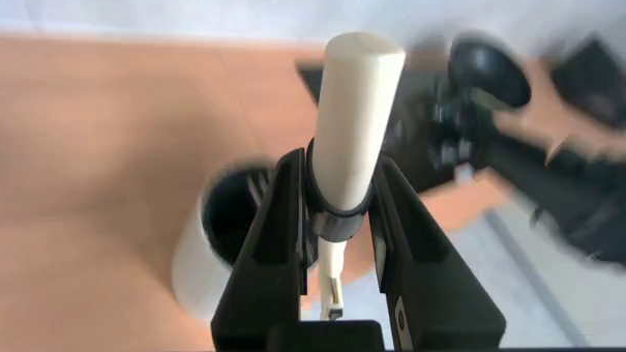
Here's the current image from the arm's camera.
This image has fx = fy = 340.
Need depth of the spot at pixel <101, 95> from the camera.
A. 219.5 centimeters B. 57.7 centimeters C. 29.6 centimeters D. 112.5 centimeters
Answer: B
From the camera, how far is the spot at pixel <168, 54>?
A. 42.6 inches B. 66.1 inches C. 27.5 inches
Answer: C
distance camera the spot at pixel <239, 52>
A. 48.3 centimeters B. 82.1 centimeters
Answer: B
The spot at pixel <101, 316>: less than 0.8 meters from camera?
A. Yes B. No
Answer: A
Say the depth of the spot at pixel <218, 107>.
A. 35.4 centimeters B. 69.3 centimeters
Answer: B
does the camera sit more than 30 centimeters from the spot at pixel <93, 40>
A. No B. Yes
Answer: B
